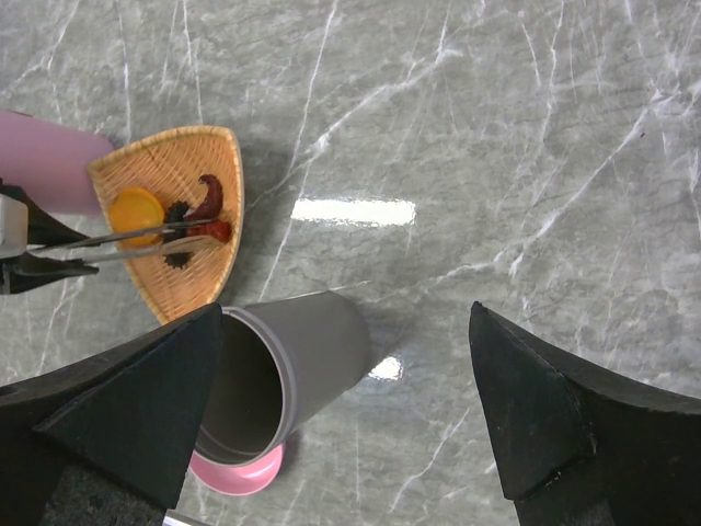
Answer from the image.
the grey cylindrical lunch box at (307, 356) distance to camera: 293mm
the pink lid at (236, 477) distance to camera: 460mm
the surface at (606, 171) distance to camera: 339mm
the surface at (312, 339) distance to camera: 311mm
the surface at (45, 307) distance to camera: 585mm
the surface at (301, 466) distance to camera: 445mm
